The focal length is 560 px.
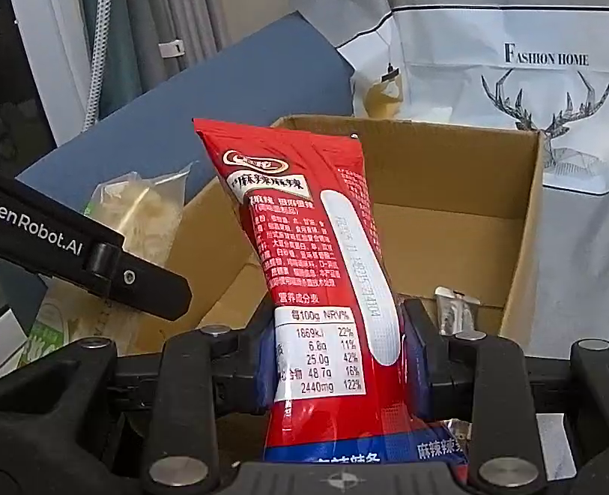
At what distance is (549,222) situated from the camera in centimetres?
57.6

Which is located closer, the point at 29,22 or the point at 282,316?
the point at 282,316

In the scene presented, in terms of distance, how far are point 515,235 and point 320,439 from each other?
0.465 meters

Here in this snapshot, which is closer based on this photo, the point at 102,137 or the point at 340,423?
the point at 340,423

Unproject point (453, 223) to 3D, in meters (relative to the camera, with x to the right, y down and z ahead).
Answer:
(0.153, -0.023, 0.564)

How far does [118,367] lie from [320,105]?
649 millimetres

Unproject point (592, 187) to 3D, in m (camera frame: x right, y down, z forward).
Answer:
(0.341, -0.064, 0.604)

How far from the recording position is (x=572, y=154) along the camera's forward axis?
2.183 feet

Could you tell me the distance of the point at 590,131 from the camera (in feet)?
2.259

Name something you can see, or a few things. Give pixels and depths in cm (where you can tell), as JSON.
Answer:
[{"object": "red snack packet", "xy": [319, 244], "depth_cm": 14.5}, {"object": "box", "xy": [522, 244]}]

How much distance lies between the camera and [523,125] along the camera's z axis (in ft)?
2.452

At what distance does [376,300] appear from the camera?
13.8cm

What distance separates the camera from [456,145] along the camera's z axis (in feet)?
1.741

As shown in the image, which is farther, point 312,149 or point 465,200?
point 465,200

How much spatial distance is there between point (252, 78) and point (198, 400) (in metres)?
0.628

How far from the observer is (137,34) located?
98.9cm

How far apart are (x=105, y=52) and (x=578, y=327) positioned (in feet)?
3.031

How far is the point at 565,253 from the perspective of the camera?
0.535 m
